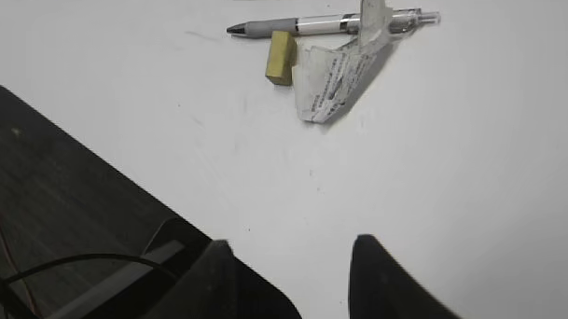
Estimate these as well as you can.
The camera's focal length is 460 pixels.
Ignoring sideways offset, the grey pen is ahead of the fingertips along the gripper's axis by 22.7 cm.
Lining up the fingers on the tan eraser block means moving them 0.4 cm to the left and 2.1 cm up.
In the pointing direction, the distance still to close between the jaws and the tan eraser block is 20.5 cm.
